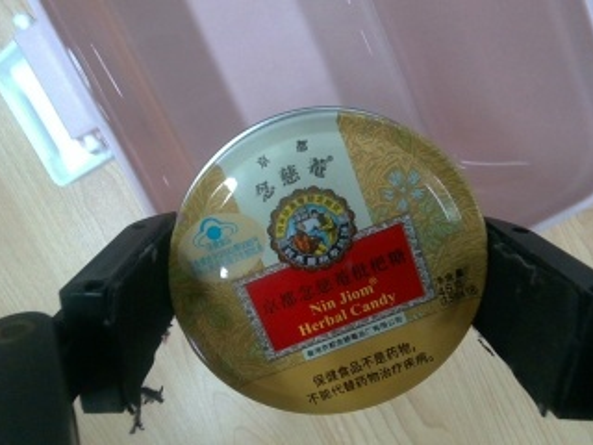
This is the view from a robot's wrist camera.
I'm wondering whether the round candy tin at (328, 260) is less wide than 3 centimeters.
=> no
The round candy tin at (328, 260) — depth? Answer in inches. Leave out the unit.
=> 3.2
